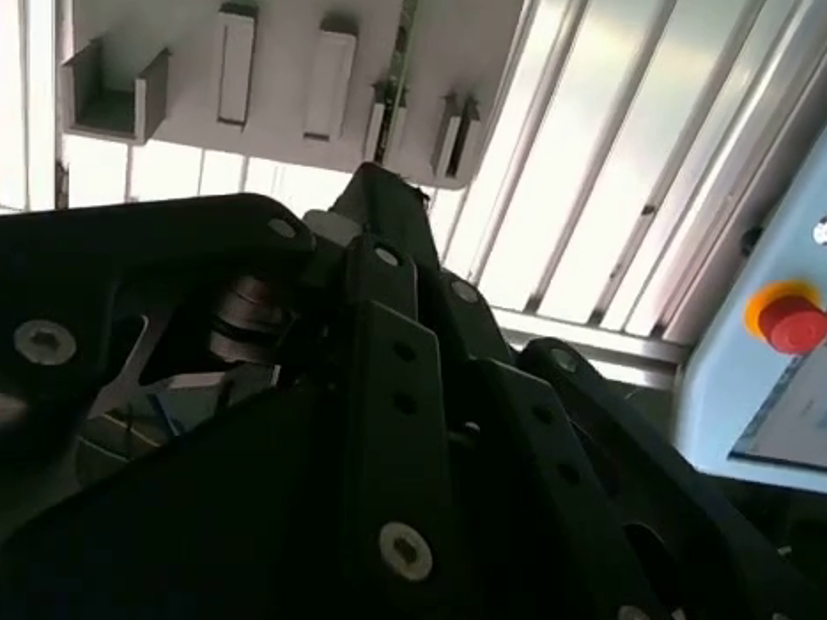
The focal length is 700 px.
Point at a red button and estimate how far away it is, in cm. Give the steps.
Position in the image: (792, 323)
Opposite edges: (772, 303), (816, 347)
Apparent size = √((816 - 772)² + (347 - 303)²) = 62 px
Physical size ≈ 3.0 cm
Distance from the camera = focal length × physical size / apparent size = 700 × 3.0 / 62 = 33.9 cm
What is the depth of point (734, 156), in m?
0.360
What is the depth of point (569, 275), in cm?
40.5
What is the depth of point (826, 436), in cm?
41.2
